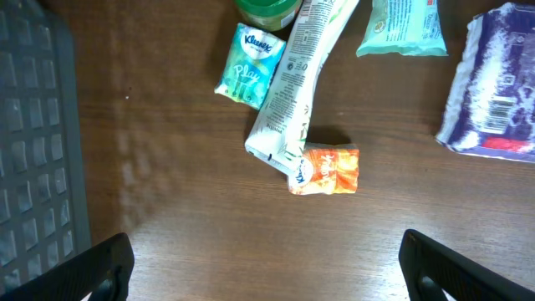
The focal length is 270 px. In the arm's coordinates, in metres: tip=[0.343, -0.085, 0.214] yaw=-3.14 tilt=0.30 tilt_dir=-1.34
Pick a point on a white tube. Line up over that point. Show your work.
White tube: at (277, 136)
Going straight down, the gripper lands at: (280, 155)
Gap right in the picture ~ -0.002 m
Gap up in the picture ~ 0.019 m
Picture right, in the arm's axes = (cos(yaw), sin(yaw)) = (cos(-3.14), sin(-3.14)) = (-1.000, -0.002)
Picture up, in the arm's axes = (-sin(yaw), cos(yaw)) = (0.002, -1.000)
Move = gap right * picture right + gap up * picture up = -0.002 * (-1.000, -0.002) + 0.019 * (0.002, -1.000) = (0.002, -0.019) m
Goal = tip + move = (0.343, -0.085) + (0.002, -0.019) = (0.345, -0.104) m
Distance to move = sqrt(0.002**2 + (-0.019)**2) = 0.019 m
Already lined up (within 0.02 m)? 0.019 < 0.02, so yes
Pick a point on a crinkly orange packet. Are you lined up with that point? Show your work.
Crinkly orange packet: at (326, 175)
Going straight down, the gripper lands at: (280, 155)
Gap right in the picture ~ 0.050 m
Gap up in the picture ~ -0.023 m
Picture right, in the arm's axes = (cos(yaw), sin(yaw)) = (cos(-3.14), sin(-3.14)) = (-1.000, -0.002)
Picture up, in the arm's axes = (-sin(yaw), cos(yaw)) = (0.002, -1.000)
Move = gap right * picture right + gap up * picture up = 0.050 * (-1.000, -0.002) + (-0.023) * (0.002, -1.000) = (-0.050, 0.023) m
Goal = tip + move = (0.343, -0.085) + (-0.050, 0.023) = (0.293, -0.062) m
Distance to move = sqrt((-0.050)**2 + 0.023**2) = 0.055 m
Lined up (within 0.02 m)? 0.055 >= 0.02, so no
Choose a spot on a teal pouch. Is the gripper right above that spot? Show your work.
Teal pouch: at (404, 32)
Going straight down, the gripper lands at: (280, 155)
Gap right in the picture ~ 0.111 m
Gap up in the picture ~ 0.118 m
Picture right, in the arm's axes = (cos(yaw), sin(yaw)) = (cos(-3.14), sin(-3.14)) = (-1.000, -0.002)
Picture up, in the arm's axes = (-sin(yaw), cos(yaw)) = (0.002, -1.000)
Move = gap right * picture right + gap up * picture up = 0.111 * (-1.000, -0.002) + 0.118 * (0.002, -1.000) = (-0.111, -0.118) m
Goal = tip + move = (0.343, -0.085) + (-0.111, -0.118) = (0.232, -0.203) m
Distance to move = sqrt((-0.111)**2 + (-0.118)**2) = 0.162 m
Lined up (within 0.02 m)? 0.162 >= 0.02, so no
